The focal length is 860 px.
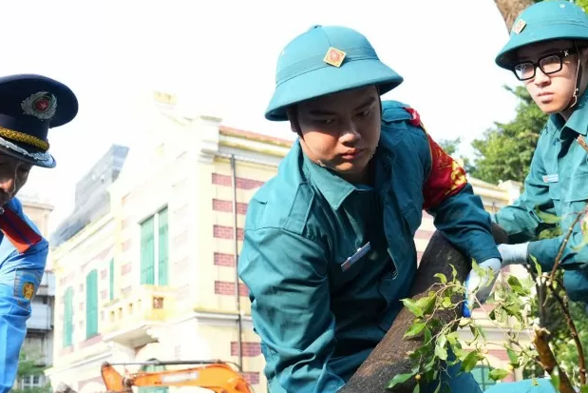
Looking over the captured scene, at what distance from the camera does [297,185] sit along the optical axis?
2624 millimetres

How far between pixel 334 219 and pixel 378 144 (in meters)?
0.32

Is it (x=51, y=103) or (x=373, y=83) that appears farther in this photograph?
(x=51, y=103)

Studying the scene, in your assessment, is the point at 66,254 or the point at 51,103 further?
the point at 66,254

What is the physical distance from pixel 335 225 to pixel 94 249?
21494 millimetres

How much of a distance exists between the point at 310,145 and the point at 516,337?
33.4 inches

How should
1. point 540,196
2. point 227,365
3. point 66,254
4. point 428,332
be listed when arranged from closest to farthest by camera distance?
1. point 428,332
2. point 540,196
3. point 227,365
4. point 66,254

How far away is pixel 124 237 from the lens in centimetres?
2142

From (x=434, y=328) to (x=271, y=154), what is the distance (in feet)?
52.3

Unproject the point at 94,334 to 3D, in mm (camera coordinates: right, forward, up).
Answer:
(-5387, 23003, -3725)

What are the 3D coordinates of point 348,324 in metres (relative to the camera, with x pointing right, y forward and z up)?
(0.18, 2.85, -0.43)

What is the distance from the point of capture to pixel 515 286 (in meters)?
2.18

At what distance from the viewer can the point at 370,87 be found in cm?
256

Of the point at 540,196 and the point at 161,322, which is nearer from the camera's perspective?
the point at 540,196

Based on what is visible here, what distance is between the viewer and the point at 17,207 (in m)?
3.36

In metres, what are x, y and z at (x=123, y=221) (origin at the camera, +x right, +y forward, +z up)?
(-4.25, 21.48, -0.63)

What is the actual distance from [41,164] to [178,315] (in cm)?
1488

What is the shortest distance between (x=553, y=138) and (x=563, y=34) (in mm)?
467

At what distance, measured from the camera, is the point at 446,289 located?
2502mm

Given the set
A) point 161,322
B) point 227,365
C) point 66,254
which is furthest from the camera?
point 66,254

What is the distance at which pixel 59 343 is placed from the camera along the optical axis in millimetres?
25690

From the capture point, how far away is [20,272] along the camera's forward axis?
10.5 feet

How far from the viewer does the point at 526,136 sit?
65.7 ft
